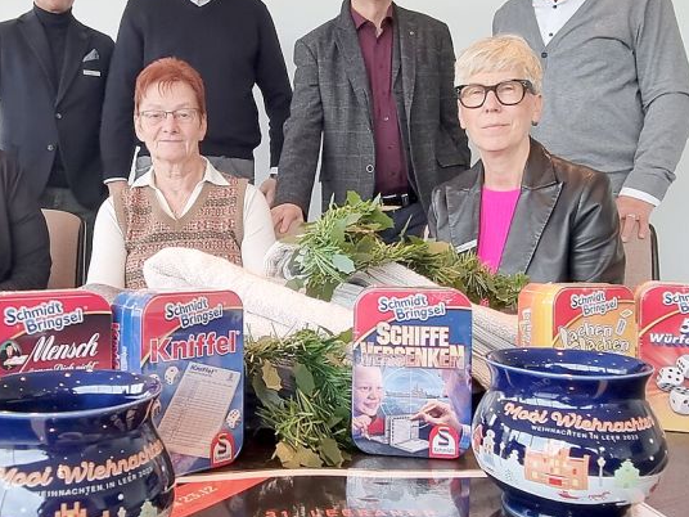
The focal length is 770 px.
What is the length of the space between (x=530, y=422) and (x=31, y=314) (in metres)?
0.39

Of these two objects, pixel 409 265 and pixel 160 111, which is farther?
pixel 160 111

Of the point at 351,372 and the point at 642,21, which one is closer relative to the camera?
the point at 351,372

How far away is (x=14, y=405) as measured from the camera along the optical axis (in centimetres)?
48

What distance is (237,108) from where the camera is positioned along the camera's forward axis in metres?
2.70

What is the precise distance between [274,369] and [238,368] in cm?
5

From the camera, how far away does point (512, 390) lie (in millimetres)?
569

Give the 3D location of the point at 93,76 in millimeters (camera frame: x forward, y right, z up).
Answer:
(2795, -941, 680)

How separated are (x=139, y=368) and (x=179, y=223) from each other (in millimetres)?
1246

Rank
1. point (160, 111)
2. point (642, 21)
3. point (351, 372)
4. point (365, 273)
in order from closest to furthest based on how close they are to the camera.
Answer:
point (351, 372), point (365, 273), point (160, 111), point (642, 21)

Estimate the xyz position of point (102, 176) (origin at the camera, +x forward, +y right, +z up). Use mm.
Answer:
(2875, -930, 313)

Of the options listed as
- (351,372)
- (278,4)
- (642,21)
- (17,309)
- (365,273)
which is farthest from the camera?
(278,4)

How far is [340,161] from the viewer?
2395 millimetres

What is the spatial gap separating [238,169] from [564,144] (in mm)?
1128

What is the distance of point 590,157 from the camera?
85.7 inches

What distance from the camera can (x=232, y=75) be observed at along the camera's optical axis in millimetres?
2683

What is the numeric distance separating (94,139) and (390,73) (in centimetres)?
118

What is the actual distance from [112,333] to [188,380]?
77 mm

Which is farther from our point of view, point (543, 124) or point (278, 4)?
point (278, 4)

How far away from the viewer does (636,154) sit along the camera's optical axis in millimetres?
2103

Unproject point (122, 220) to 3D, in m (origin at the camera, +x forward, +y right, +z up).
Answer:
(1.81, -0.53, 0.09)

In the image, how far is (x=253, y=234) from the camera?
1.90 metres

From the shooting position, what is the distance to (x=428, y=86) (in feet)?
7.89
